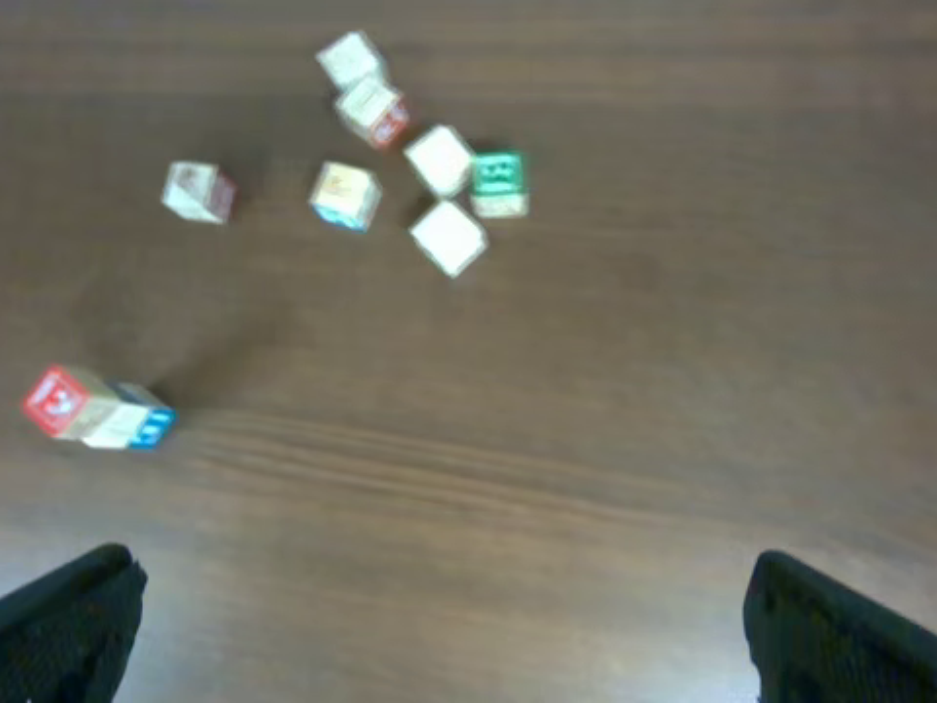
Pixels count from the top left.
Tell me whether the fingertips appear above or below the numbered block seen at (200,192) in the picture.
below
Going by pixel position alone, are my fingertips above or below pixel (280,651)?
above
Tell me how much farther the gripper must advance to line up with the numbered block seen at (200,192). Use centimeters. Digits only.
35.8
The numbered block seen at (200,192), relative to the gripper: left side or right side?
left
